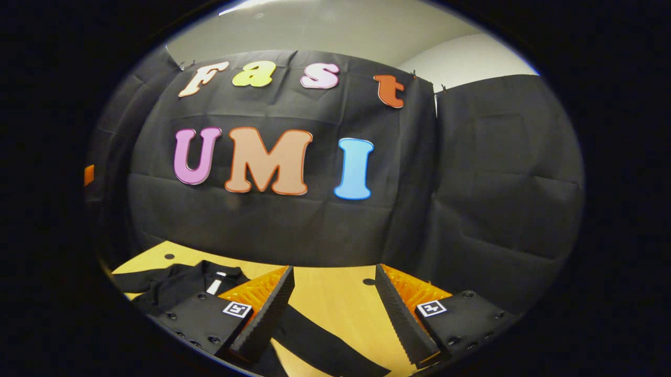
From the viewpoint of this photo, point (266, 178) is 70.4 cm away.
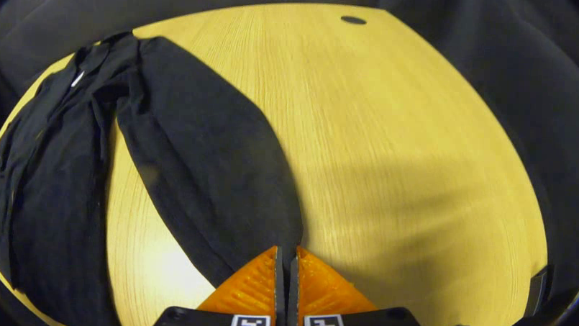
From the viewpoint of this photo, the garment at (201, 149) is 20.2 cm away.
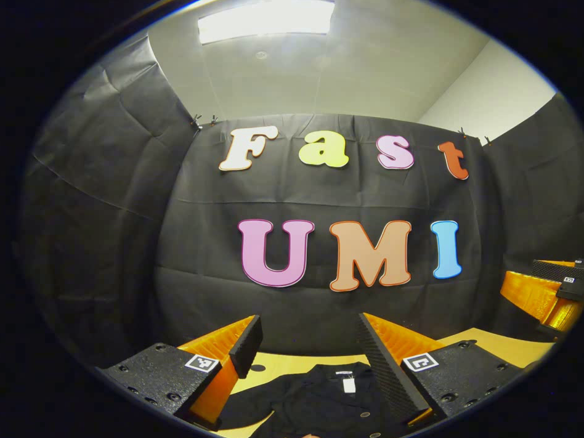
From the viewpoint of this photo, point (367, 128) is 83.4 cm away.
